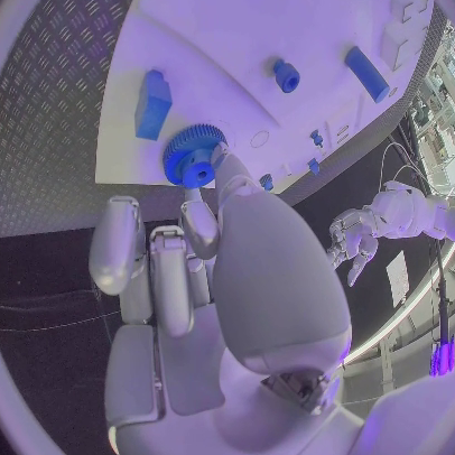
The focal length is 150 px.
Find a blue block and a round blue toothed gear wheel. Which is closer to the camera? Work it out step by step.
Blue block: pixel (154, 105), depth ≈ 5.4 cm
Round blue toothed gear wheel: pixel (187, 156), depth ≈ 11.7 cm
Compare the depths: 5.4 < 11.7
Closer: blue block
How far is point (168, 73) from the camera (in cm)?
6.5
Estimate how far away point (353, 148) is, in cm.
35.8
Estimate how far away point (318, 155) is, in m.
0.283
